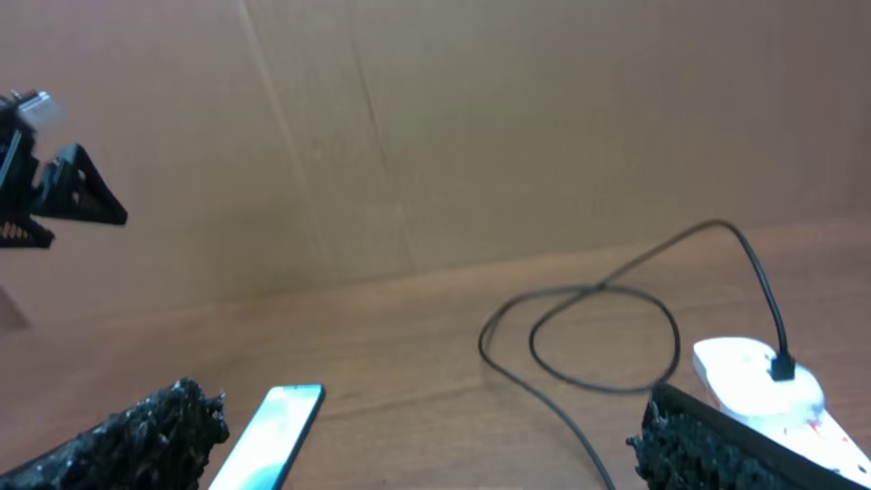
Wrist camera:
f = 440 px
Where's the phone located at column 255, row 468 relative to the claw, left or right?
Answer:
Left, judging by the image.
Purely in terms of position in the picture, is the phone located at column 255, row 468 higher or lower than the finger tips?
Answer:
The phone located at column 255, row 468 is lower in the picture.
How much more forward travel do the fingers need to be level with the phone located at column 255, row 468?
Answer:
229 millimeters ahead.
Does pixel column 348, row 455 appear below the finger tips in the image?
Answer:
Yes.
